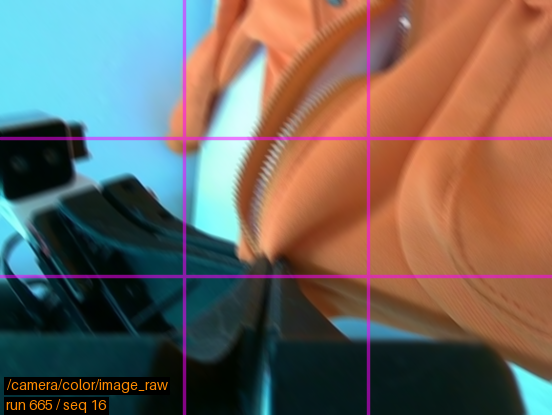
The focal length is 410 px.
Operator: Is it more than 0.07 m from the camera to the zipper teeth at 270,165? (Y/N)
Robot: Y
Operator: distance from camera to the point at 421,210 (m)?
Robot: 0.127 m
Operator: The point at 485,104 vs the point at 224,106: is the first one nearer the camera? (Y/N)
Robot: Y
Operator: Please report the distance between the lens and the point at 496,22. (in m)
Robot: 0.144 m
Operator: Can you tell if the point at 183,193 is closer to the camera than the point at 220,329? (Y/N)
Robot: N
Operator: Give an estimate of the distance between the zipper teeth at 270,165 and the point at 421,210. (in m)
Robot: 0.058 m
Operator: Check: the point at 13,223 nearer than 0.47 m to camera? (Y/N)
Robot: Y
